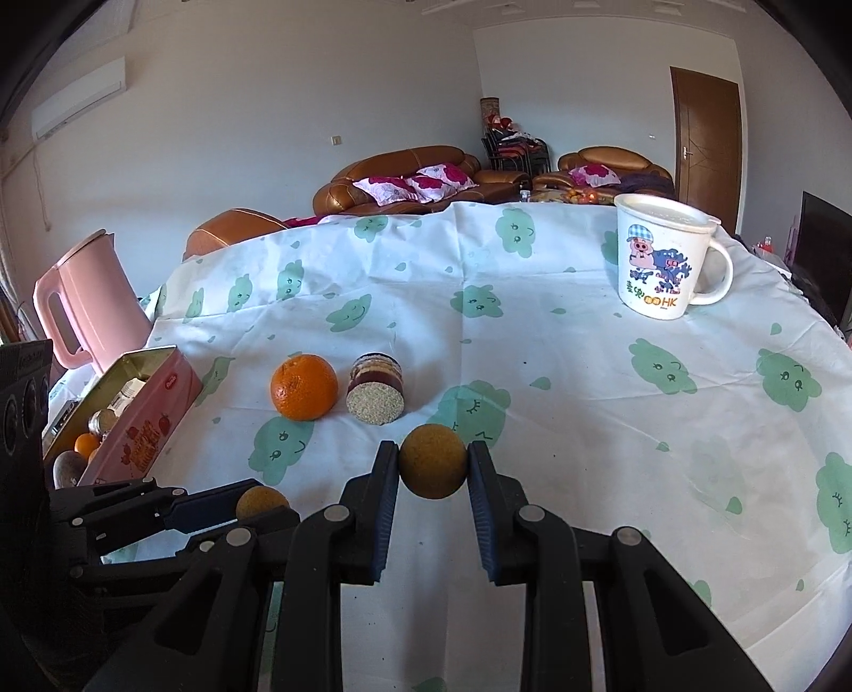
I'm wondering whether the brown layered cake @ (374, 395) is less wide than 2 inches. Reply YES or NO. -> YES
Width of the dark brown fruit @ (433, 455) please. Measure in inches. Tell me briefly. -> That'd be about 0.9 inches.
